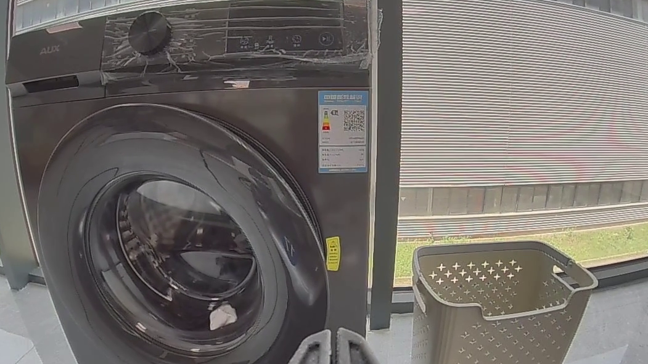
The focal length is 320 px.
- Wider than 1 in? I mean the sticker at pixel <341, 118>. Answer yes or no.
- Yes
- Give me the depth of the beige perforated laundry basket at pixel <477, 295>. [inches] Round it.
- About 30 in
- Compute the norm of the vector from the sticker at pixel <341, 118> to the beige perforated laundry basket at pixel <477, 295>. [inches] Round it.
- About 26 in
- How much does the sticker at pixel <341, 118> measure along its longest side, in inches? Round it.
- About 4 in
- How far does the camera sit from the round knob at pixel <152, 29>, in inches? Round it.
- About 15 in
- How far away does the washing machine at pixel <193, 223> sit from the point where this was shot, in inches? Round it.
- About 19 in
